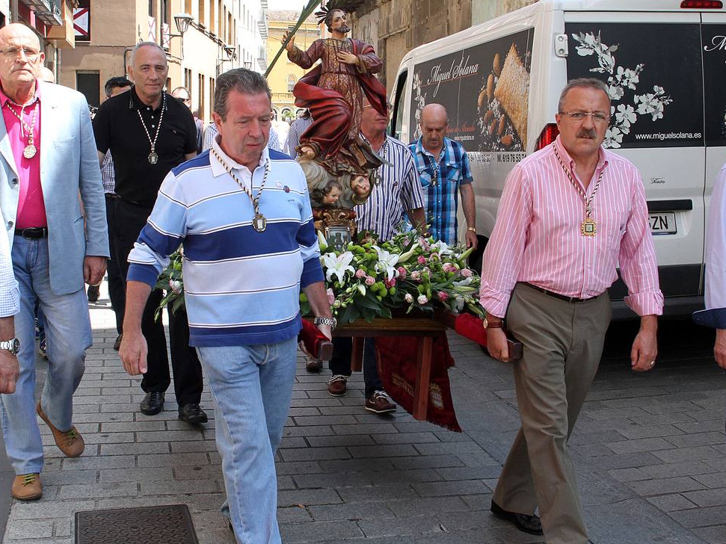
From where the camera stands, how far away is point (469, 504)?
480 cm

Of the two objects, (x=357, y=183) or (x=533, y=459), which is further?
(x=357, y=183)

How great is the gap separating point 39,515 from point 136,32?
96.7 feet

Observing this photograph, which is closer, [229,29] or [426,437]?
[426,437]

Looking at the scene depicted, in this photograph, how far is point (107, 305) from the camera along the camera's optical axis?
10421mm

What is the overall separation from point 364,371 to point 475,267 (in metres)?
2.35

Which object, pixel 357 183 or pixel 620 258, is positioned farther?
pixel 357 183

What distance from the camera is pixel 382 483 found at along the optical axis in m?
5.08

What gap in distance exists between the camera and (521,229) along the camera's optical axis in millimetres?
4111

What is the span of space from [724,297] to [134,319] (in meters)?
2.35

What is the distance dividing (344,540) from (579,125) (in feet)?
6.51

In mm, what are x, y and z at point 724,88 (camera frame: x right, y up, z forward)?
(2519, 1278, 7083)

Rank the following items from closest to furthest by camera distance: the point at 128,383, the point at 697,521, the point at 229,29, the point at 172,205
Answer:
the point at 172,205
the point at 697,521
the point at 128,383
the point at 229,29

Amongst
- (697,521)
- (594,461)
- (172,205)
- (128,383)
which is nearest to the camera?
(172,205)

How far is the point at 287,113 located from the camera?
165 ft

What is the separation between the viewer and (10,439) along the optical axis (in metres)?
4.74

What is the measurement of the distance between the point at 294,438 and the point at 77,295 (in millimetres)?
1589

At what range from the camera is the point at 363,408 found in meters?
6.51

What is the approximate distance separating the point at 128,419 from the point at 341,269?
2.12 m

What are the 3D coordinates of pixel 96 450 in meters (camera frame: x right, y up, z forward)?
(-1.43, -0.96, 5.46)

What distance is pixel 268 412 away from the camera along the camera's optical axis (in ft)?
13.0

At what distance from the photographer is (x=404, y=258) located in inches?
193

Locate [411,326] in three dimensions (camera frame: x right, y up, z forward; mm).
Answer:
(235, -263, 4928)
